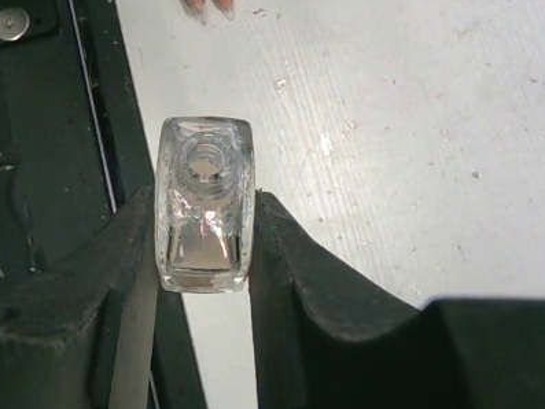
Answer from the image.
I need the length of the bottle. Use metres. Format: JSON -> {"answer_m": 0.037}
Is the bottle's width under 0.05 m? Format: JSON -> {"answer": true}
Give me the range from the camera to the bottle. Use metres. Format: JSON -> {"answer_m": 0.124}
